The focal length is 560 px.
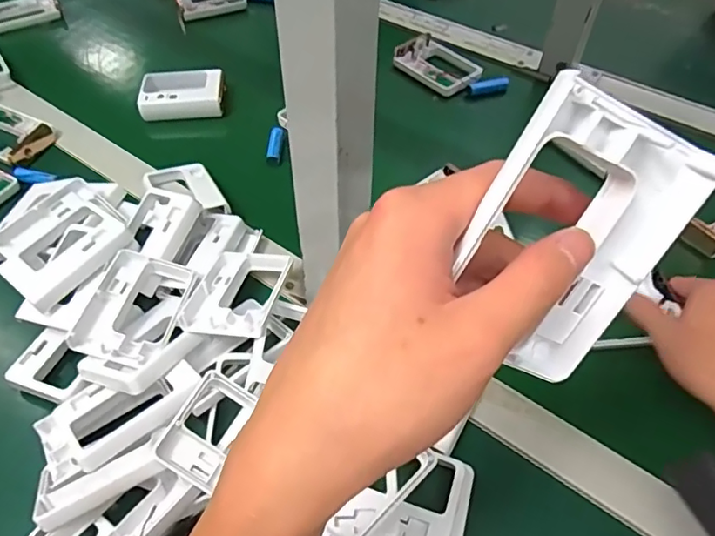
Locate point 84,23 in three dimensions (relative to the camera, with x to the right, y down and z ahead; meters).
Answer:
(-0.430, -0.383, 0.851)

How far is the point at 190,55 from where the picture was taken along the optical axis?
81.6 centimetres

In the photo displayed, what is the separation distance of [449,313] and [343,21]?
0.165 m

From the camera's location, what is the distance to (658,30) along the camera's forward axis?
0.832 meters

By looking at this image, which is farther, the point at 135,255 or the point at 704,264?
the point at 704,264

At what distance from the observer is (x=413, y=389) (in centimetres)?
15.5

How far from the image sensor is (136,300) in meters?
0.444

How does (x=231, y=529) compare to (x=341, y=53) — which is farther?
(x=341, y=53)

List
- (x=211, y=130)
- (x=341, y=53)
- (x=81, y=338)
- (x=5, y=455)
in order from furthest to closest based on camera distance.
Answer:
(x=211, y=130), (x=5, y=455), (x=81, y=338), (x=341, y=53)

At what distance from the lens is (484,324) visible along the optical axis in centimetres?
16.2

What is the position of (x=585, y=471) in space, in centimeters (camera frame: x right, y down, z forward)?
(15.6, 14.0, 39.1)

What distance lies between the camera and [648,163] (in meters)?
0.190

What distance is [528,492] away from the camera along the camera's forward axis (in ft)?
1.234

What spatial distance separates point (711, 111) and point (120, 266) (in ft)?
2.076

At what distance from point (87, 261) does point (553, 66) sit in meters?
0.575

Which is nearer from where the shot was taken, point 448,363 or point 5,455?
point 448,363

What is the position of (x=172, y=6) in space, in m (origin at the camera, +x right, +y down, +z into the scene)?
(-0.282, -0.397, 0.830)

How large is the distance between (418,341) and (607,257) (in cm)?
9.1

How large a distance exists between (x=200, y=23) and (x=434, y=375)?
819mm

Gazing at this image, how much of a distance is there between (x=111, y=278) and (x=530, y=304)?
35.7 cm

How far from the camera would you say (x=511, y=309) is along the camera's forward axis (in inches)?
6.52

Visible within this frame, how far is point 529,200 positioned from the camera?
7.84 inches

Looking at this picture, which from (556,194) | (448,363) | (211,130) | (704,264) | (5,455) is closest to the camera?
(448,363)
